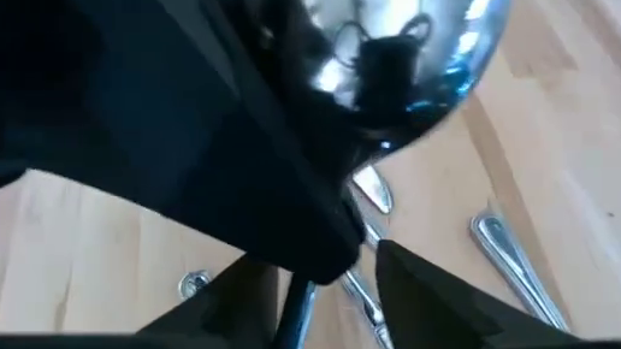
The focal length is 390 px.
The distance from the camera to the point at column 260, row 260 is 0.08 m.
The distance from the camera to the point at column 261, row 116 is 0.07 m.
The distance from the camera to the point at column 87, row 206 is 0.25 m.
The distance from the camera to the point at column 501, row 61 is 0.28 m.
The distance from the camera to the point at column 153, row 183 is 0.07 m.
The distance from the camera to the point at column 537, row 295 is 0.20 m.
